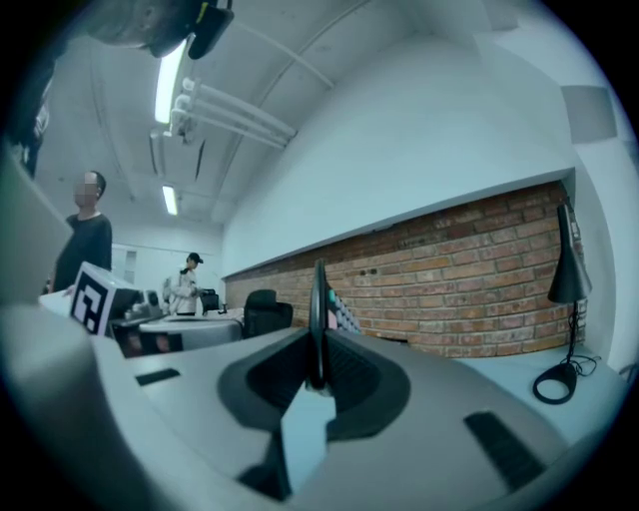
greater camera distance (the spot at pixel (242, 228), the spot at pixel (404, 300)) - The spot at pixel (242, 228).
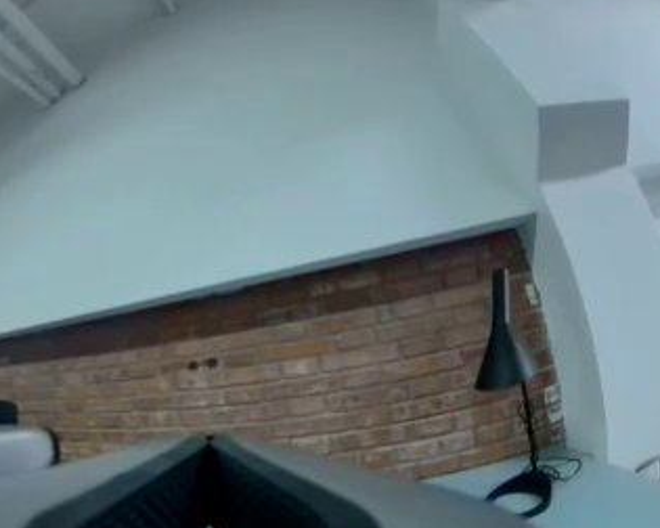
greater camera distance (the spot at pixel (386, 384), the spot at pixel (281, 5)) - The spot at pixel (281, 5).
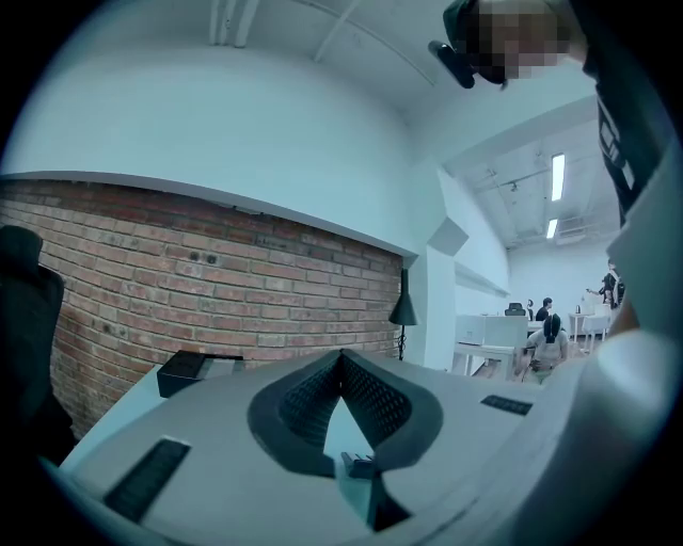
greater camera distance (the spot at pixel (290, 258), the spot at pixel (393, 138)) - The spot at pixel (393, 138).
